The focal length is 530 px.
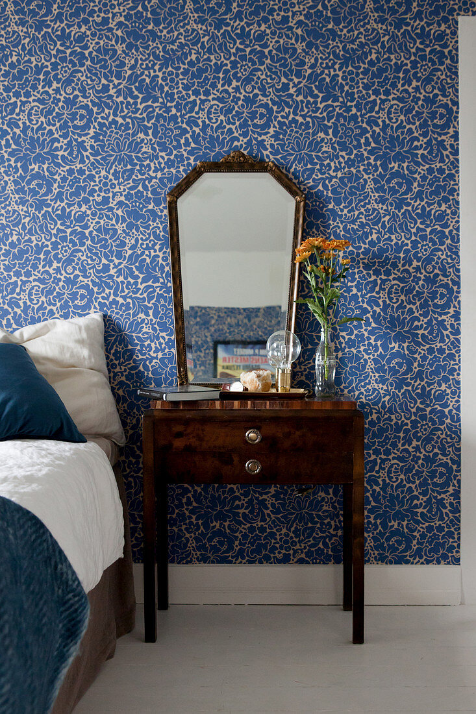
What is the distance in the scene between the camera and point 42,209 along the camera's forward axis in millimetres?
2107

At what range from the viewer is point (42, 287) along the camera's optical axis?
83.0 inches

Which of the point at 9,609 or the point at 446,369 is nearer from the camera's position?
the point at 9,609

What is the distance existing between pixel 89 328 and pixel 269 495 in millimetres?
950

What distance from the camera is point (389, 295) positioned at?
2.09 m

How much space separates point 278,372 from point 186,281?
54cm

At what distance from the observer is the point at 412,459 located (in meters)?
2.09

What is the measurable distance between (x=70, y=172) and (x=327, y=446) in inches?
57.1

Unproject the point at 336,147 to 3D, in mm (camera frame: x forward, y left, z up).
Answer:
(2084, -388, 823)

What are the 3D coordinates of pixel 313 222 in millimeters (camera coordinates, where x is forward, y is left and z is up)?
(2092, -300, 531)

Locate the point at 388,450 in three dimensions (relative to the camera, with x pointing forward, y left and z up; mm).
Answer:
(2084, -592, -369)

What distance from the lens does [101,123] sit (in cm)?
209

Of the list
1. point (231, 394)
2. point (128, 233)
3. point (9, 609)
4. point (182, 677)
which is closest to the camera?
point (9, 609)

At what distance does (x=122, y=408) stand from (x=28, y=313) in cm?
53

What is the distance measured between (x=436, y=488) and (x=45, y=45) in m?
2.33

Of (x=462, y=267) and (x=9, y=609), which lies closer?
(x=9, y=609)

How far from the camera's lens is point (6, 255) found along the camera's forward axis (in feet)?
6.93

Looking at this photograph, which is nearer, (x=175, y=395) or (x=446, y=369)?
(x=175, y=395)

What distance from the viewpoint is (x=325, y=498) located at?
6.83 ft

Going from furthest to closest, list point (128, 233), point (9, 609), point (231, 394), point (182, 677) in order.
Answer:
1. point (128, 233)
2. point (231, 394)
3. point (182, 677)
4. point (9, 609)

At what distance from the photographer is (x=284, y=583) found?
2.05 metres

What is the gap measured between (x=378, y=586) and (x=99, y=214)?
182 cm

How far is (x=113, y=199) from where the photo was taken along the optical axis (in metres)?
2.10
